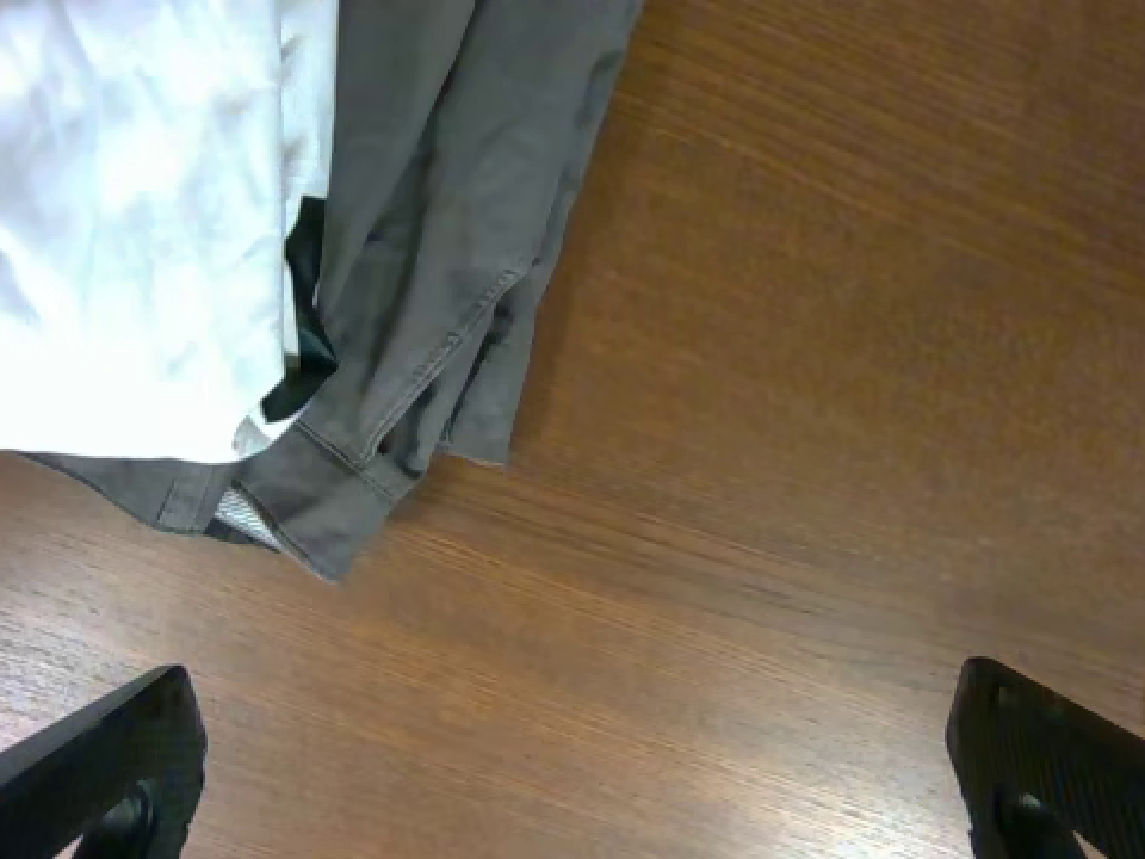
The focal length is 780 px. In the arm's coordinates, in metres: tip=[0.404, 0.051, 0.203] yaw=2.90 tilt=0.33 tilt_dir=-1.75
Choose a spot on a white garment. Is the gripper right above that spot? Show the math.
White garment: pixel (56, 215)
Spot straight below the gripper: (591, 448)
Offset right in the picture ≈ -0.143 m
Offset up in the picture ≈ 0.074 m
Picture right, in the arm's axes = (cos(yaw), sin(yaw)) = (cos(2.90), sin(2.90)) = (-0.971, 0.239)
Picture up, in the arm's axes = (-sin(yaw), cos(yaw)) = (-0.239, -0.971)
Move = offset right × picture right + offset up × picture up = -0.143 × (-0.971, 0.239) + 0.074 × (-0.239, -0.971) = (0.121, -0.106) m
Target = tip + move = (0.404, 0.051) + (0.121, -0.106) = (0.525, -0.055) m
Length of the move = √(0.121² + (-0.106)²) = 0.161 m
Lined up (within 0.02 m)? 0.161 ≥ 0.02, so no
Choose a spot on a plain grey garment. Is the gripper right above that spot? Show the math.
Plain grey garment: pixel (435, 263)
Spot straight below the gripper: (591, 448)
Offset right in the picture ≈ -0.050 m
Offset up in the picture ≈ 0.067 m
Picture right, in the arm's axes = (cos(yaw), sin(yaw)) = (cos(2.90), sin(2.90)) = (-0.971, 0.239)
Picture up, in the arm's axes = (-sin(yaw), cos(yaw)) = (-0.239, -0.971)
Move = offset right × picture right + offset up × picture up = -0.050 × (-0.971, 0.239) + 0.067 × (-0.239, -0.971) = (0.033, -0.077) m
Target = tip + move = (0.404, 0.051) + (0.033, -0.077) = (0.437, -0.026) m
Length of the move = √(0.033² + (-0.077)²) = 0.084 m
Lined up (within 0.02 m)? 0.084 ≥ 0.02, so no
